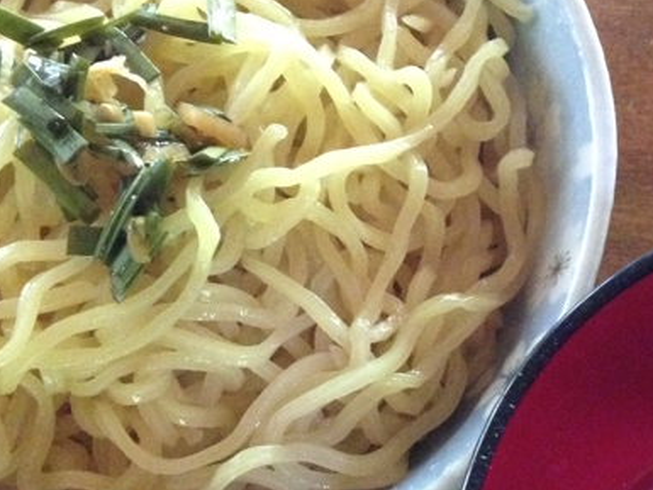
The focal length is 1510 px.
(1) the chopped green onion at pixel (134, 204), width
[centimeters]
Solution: 0.6 cm.
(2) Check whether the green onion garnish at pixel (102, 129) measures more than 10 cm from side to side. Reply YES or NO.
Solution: NO.
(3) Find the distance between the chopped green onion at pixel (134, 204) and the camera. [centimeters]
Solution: 28.1 cm.
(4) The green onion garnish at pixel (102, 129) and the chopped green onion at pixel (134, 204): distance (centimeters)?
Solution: 1.5 cm.
